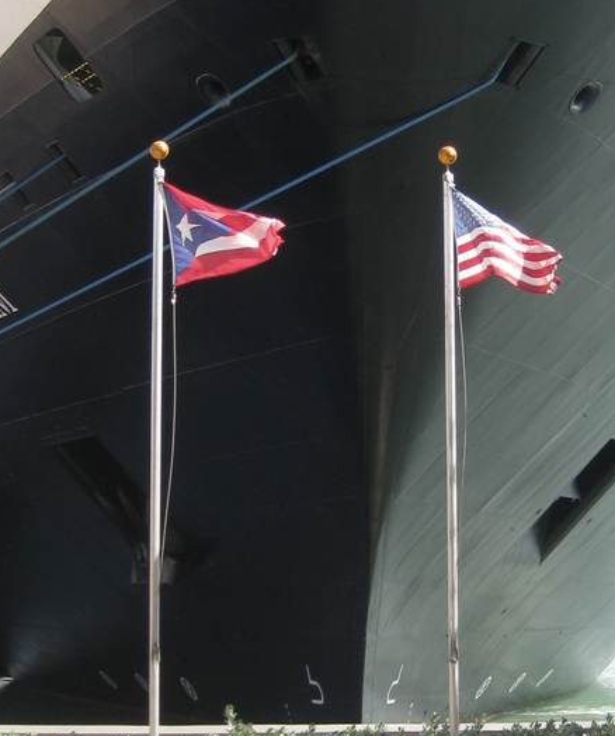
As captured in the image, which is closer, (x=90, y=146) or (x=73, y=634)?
(x=90, y=146)

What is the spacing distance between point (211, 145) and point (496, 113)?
8.08 ft

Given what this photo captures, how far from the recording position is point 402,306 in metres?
12.2

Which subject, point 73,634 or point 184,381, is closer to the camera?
point 184,381

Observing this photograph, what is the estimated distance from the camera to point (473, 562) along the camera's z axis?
13.8m

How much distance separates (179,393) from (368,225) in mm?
2464

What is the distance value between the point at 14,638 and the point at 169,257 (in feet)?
21.4

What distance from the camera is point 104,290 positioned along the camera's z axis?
13.5 meters

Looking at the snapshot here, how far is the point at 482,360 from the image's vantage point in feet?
41.9

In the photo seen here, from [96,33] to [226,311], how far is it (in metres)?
2.70

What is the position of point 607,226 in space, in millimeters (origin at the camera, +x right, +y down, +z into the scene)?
(2791, -1311, 13243)

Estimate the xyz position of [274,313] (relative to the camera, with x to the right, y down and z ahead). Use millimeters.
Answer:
(-286, -472, 12497)

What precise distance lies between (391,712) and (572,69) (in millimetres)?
5899

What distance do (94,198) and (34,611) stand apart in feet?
18.4

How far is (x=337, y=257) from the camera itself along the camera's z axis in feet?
39.9

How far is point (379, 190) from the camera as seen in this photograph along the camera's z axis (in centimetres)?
1194

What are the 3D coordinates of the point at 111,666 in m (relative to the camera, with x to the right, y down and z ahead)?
(-2.06, 3.13, 15.56)

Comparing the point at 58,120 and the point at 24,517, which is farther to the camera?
the point at 24,517

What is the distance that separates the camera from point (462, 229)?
10.9 metres

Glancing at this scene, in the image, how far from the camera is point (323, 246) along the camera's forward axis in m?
12.2

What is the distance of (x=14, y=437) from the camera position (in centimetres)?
1527
